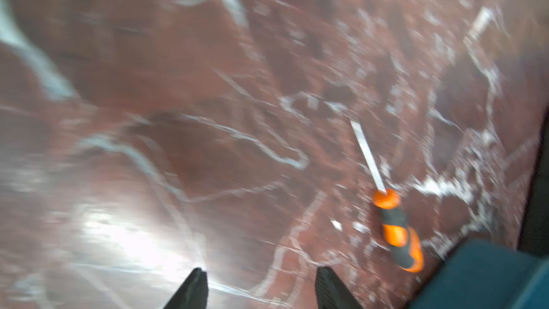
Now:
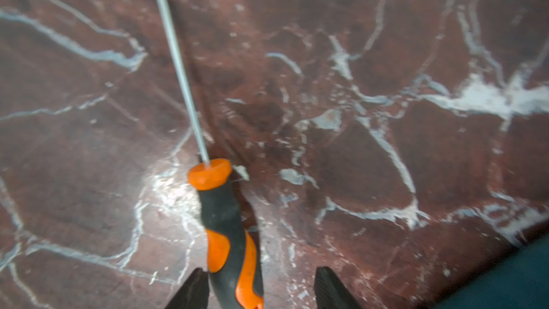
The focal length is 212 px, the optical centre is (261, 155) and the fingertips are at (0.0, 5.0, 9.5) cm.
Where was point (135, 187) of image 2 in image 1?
[281, 237]
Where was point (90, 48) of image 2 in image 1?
[280, 156]
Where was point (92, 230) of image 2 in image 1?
[247, 269]
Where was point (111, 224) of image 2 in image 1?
[259, 264]
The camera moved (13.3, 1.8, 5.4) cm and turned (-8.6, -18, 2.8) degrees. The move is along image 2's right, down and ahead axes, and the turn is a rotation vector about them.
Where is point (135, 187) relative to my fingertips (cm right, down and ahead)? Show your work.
Match in image 1: (281, 237)
Lens distortion: small
Without the rotation = (281, 237) rotated by (8.6, 18, -2.8) degrees = (354, 204)
Parallax in x = 354 - 135 = 219 px
Pixels from centre = 354 - 261 = 93 px
Depth = (focal length * move right - pixels from centre * move ahead) / parallax = (212 * 13.3 - 93 * 5.4) / 219 = (2819.6 - 502.2) / 219 = 2317.4 / 219 = 10.6 cm
Right of the camera = (x - centre x) * depth / focal length = (135 - 261) * 10.6 / 212 = -6.3 cm
Down from the camera = (y - centre y) * depth / focal length = (187 - 155) * 10.6 / 212 = 1.6 cm
Offset = (right, down, depth) - fingertips = (-6.3, 1.6, 10.6) - (0.0, 5.0, 9.5) = (-6.3, -3.4, 1.1) cm
If I closed now, would that point be between the fingertips? no
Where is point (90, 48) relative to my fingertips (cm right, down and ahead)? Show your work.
Match in image 1: (280, 156)
Lens distortion: small
Without the rotation = (280, 156) rotated by (8.6, 18, -2.8) degrees = (351, 120)
Parallax in x = 351 - 90 = 261 px
Pixels from centre = 351 - 261 = 90 px
Depth = (focal length * move right - pixels from centre * move ahead) / parallax = (212 * 13.3 - 90 * 5.4) / 261 = (2819.6 - 486) / 261 = 2333.6 / 261 = 8.9 cm
Right of the camera: about -7.2 cm
Down from the camera: about -4.2 cm
Offset = (right, down, depth) - fingertips = (-7.2, -4.2, 8.9) - (0.0, 5.0, 9.5) = (-7.2, -9.2, -0.6) cm
If I closed now, would that point be between the fingertips? no
